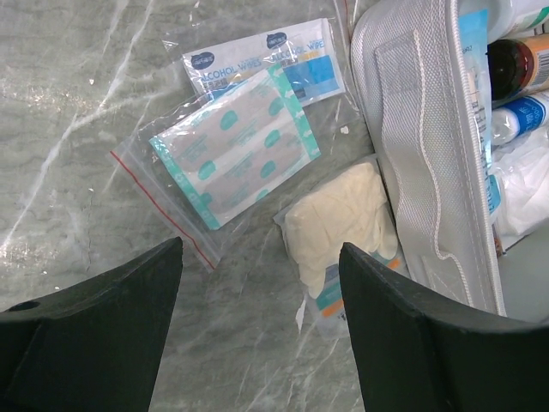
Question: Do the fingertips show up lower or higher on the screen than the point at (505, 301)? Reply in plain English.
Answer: In the shot, the fingertips appear higher than the point at (505, 301).

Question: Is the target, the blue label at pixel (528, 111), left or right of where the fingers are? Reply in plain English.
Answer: For the blue label at pixel (528, 111), it's right.

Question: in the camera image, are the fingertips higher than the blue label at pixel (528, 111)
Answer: No.

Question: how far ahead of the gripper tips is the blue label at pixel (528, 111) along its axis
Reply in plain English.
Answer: Looks like 15.5 centimeters.

